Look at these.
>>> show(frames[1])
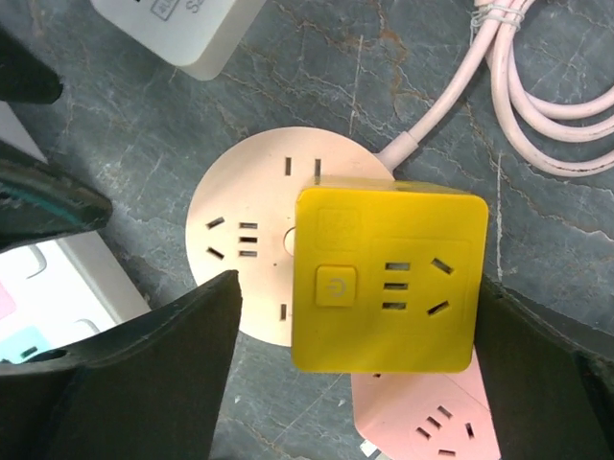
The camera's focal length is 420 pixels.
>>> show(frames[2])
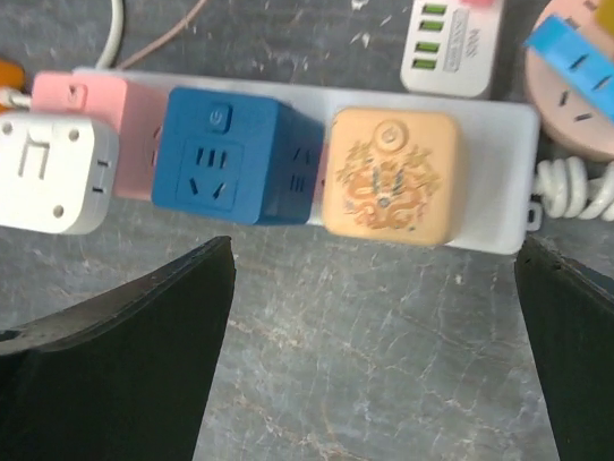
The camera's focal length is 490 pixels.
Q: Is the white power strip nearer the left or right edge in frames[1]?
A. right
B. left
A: B
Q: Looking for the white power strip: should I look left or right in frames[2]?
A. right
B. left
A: A
